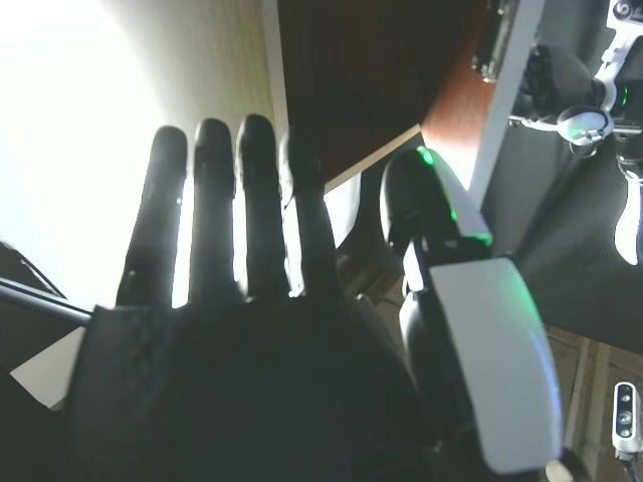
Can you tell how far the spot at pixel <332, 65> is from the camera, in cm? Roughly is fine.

Depth: 28cm.

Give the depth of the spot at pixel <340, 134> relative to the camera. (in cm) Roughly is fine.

Roughly 28cm.

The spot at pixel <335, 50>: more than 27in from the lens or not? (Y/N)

N

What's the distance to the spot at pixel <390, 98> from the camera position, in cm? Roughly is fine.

Estimated at 32cm.

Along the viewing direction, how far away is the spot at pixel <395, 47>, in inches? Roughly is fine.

About 12in from the camera.

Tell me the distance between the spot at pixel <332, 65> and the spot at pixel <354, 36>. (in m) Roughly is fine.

approx 0.03m

